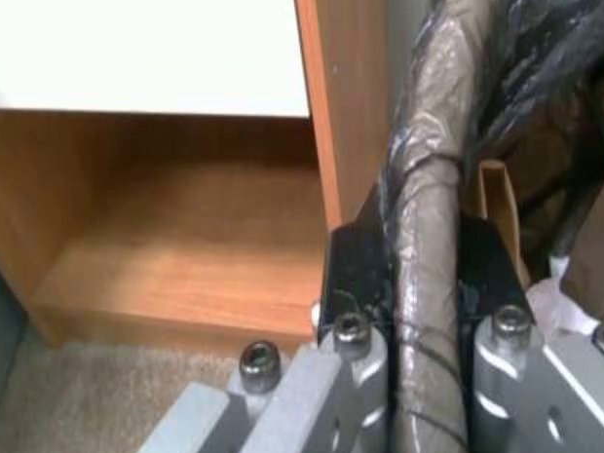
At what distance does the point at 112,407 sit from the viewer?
61.5 centimetres

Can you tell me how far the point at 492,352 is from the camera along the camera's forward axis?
93 millimetres

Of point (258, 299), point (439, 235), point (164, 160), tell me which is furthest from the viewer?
point (164, 160)

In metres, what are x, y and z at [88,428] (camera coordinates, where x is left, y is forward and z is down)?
(0.246, 0.606, 0.176)

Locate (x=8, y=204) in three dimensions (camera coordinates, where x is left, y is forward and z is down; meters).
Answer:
(0.325, 0.584, -0.020)

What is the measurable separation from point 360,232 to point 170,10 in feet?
0.610

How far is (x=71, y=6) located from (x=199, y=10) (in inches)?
3.12

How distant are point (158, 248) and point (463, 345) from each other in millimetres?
575

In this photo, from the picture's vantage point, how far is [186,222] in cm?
65.5

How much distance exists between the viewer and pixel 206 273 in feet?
1.977

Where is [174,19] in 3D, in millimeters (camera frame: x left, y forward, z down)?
(68, 270, -85)

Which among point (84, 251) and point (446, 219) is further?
point (84, 251)

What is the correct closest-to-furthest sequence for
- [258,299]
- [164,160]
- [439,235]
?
[439,235]
[258,299]
[164,160]

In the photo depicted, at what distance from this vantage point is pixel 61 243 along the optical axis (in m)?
0.659

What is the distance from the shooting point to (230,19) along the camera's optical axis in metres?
0.260

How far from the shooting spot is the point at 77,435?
1.978ft

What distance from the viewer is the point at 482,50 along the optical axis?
115mm

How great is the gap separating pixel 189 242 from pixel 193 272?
0.040 metres

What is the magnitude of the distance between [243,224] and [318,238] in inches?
4.03

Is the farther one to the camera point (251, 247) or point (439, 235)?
point (251, 247)

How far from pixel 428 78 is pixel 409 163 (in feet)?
0.056

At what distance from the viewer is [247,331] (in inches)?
21.88
